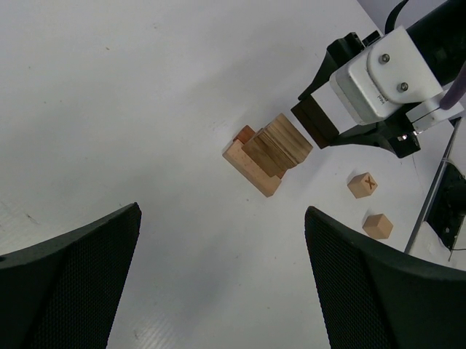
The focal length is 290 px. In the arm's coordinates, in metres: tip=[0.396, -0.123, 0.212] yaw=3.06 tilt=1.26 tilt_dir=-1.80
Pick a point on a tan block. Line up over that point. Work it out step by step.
Tan block: at (377, 225)
Going straight down, the gripper lands at: (152, 245)
Offset right in the picture ≈ 0.348 m
Offset up in the picture ≈ 0.049 m
Picture right, in the arm's axes = (cos(yaw), sin(yaw)) = (cos(3.06), sin(3.06)) = (-0.997, 0.082)
Picture up, in the arm's axes = (-sin(yaw), cos(yaw)) = (-0.082, -0.997)
Move = offset right × picture right + offset up × picture up = 0.348 × (-0.997, 0.082) + 0.049 × (-0.082, -0.997) = (-0.351, -0.020) m
New position = tip + move = (0.396, -0.123) + (-0.351, -0.020) = (0.045, -0.143) m
Distance to move = √((-0.351)² + (-0.020)²) = 0.352 m
Lined up already (within 0.02 m)? 0.352 ≥ 0.02, so no
